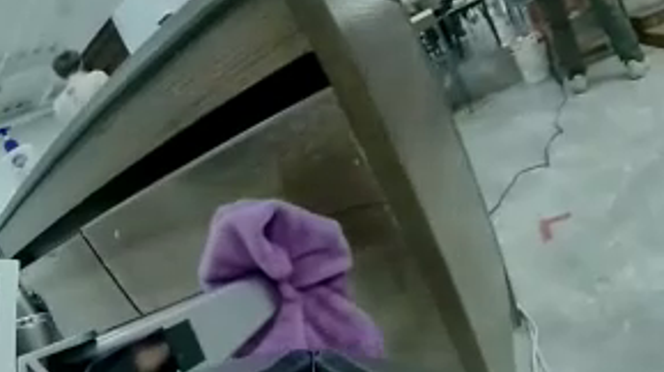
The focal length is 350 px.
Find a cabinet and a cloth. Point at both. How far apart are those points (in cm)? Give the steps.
Cabinet: at (345, 113), depth ≈ 19.7 cm
Cloth: at (283, 265), depth ≈ 17.9 cm
Offset in the image plane ≈ 9.0 cm
Depth offset = 19.7 − 17.9 = 1.8 cm
Total distance = √(offset in the image plane² + depth offset²) = √(9.0² + 1.8²) = 9.2 cm
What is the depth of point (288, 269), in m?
0.181
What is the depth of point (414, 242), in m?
0.217
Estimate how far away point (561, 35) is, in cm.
159.1
